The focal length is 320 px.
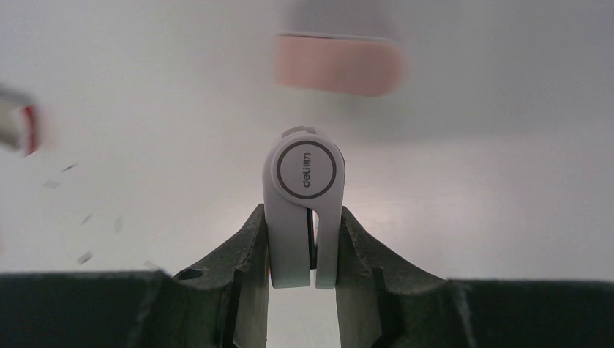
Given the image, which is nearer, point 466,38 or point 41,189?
point 466,38

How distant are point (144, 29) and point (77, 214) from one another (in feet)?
0.56

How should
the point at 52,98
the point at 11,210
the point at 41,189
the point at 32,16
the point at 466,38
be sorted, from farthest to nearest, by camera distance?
the point at 11,210
the point at 41,189
the point at 52,98
the point at 32,16
the point at 466,38

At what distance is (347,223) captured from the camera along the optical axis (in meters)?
0.11

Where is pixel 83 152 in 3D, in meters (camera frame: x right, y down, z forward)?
(-0.170, -0.016, 0.238)

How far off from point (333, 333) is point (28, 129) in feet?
0.90

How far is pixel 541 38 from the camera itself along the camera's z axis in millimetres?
140

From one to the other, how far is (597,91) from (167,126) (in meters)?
0.24

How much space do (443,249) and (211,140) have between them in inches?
6.32

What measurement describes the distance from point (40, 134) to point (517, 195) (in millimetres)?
332

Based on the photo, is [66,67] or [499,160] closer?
[499,160]

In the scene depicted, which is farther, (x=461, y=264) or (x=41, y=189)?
(x=41, y=189)

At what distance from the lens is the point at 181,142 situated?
8.31 inches

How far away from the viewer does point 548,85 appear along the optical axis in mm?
146

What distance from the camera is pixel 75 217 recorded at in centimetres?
26.7

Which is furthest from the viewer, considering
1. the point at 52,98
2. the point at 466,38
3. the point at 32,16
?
the point at 52,98

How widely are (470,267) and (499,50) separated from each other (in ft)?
0.40

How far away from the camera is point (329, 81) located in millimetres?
141

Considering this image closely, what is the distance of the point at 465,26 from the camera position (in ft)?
0.48

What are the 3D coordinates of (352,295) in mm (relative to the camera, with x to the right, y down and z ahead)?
(11, 31, 79)

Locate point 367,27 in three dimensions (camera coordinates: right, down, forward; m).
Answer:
(0.030, -0.074, 0.157)

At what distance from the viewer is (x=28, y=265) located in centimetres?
31.0

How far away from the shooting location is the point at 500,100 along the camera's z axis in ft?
0.50
